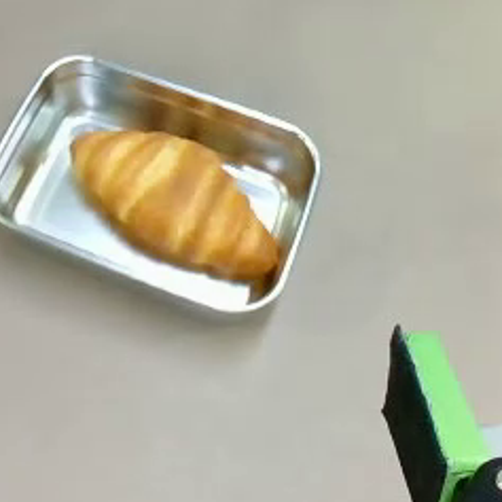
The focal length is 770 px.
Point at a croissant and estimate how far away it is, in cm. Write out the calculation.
Position in the image: (164, 189)
Opposite edges: (115, 131), (239, 279)
Span in pixels = sqrt((239 - 115)^2 + (279 - 131)^2) = 193 px
Real span ≈ 12.0 cm
Distance = focal length * real span / span in pixels = 770 * 12.0 / 193 = 47.9 cm
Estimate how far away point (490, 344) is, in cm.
45.8
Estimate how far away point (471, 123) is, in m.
0.543
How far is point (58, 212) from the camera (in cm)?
49.1
